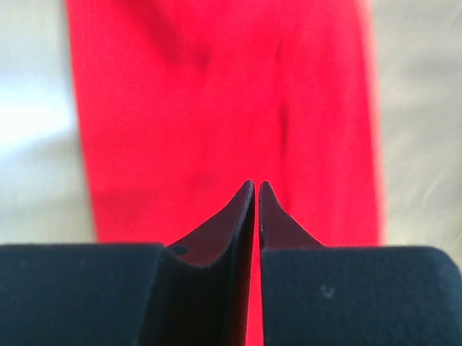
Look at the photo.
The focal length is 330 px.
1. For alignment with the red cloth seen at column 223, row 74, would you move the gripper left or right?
left
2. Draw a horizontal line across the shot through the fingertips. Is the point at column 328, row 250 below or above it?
below
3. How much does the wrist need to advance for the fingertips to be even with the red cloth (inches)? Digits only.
4.7
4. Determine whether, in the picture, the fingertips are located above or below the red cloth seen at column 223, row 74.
below
